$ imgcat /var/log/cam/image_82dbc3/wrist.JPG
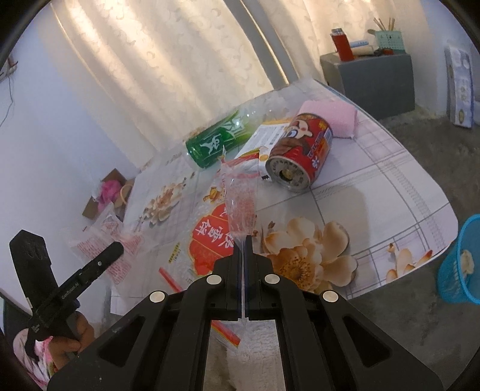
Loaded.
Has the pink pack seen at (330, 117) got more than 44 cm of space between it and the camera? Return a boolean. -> false
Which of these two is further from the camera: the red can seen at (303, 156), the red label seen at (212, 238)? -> red can
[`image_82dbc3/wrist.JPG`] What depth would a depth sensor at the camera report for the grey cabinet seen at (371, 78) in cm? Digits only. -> 63
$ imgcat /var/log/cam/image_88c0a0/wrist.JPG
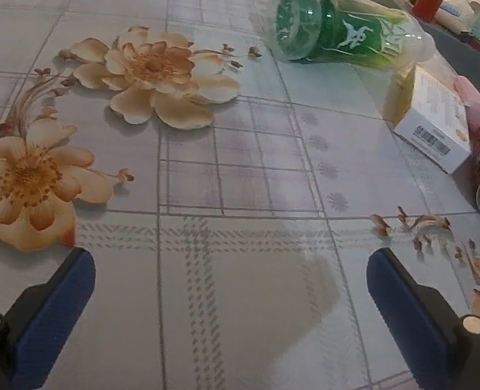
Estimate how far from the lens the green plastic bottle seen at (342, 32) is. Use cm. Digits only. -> 24
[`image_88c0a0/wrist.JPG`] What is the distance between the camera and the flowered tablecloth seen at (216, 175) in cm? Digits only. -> 18
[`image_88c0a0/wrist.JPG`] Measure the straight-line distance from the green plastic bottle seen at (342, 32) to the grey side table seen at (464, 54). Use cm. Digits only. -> 99
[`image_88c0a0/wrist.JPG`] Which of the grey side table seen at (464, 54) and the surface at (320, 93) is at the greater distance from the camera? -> grey side table seen at (464, 54)
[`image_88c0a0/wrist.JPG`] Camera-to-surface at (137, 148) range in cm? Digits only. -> 17
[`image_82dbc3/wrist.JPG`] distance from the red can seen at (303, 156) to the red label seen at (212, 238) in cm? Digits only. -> 12
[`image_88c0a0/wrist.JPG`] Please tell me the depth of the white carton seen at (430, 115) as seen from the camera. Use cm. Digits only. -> 24
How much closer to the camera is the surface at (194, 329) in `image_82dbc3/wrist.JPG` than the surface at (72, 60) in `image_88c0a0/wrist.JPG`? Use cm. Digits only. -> 15
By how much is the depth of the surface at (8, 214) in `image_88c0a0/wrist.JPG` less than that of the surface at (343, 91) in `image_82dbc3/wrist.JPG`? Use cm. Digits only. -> 61
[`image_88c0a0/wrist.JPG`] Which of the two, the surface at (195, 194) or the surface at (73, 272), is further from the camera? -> surface at (195, 194)
